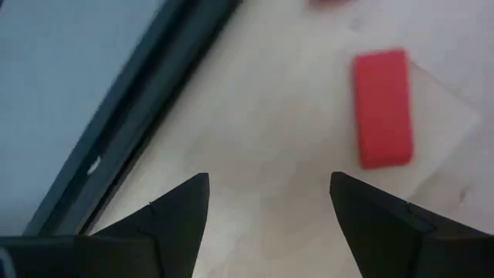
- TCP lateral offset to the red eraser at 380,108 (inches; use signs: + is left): -1.7
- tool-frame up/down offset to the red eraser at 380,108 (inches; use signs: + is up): 1.3
